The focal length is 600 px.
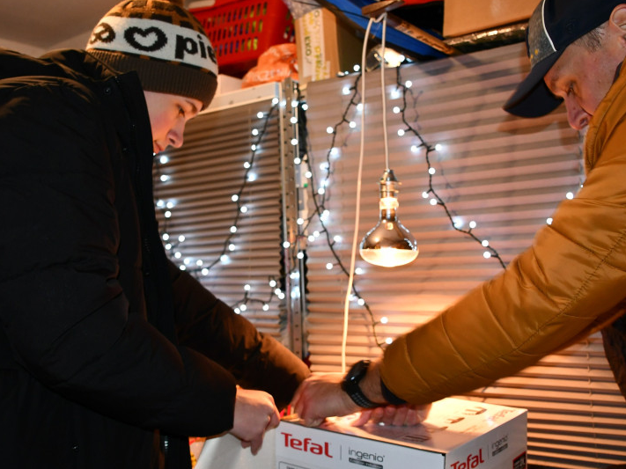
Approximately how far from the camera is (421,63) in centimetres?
222

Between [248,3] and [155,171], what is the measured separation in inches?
37.1

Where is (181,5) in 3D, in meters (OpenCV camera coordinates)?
(-0.35, -0.61, 1.63)

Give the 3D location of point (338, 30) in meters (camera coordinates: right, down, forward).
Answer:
(0.10, -0.83, 2.46)

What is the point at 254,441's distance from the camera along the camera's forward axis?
1.23m

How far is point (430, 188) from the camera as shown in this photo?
2181 mm

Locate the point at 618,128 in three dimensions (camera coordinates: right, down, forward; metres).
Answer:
(0.47, -0.16, 0.93)

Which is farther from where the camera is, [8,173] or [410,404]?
[410,404]

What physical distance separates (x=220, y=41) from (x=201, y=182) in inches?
25.9

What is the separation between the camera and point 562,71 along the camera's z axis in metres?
1.23

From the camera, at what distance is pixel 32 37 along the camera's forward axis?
381cm

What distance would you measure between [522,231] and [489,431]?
1.05 metres

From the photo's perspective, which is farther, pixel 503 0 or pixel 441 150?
pixel 441 150

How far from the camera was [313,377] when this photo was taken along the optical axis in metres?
1.38

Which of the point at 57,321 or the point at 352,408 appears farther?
the point at 352,408

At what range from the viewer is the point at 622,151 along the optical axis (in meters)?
0.90

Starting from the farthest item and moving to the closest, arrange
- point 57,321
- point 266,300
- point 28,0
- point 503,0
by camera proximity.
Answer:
point 28,0, point 266,300, point 503,0, point 57,321

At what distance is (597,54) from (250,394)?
963 mm

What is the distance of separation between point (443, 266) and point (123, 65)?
1.28 metres

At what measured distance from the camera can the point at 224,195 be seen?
2806mm

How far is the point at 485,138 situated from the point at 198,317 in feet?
3.78

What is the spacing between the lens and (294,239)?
250 centimetres

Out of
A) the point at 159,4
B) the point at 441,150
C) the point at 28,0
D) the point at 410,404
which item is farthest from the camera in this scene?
the point at 28,0
